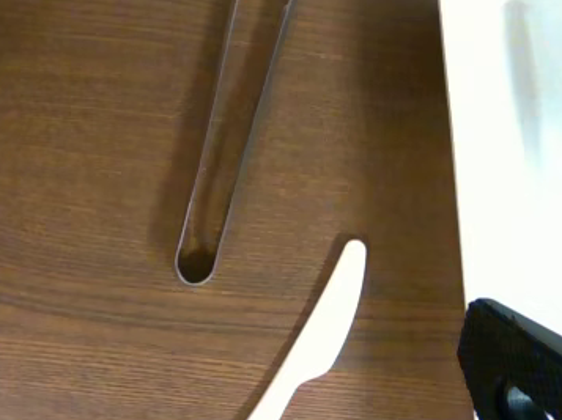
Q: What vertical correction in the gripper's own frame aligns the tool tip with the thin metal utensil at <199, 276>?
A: 4.5 in down
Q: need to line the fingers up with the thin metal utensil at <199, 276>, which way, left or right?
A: Left
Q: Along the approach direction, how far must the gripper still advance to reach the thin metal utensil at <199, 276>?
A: About 5.9 in
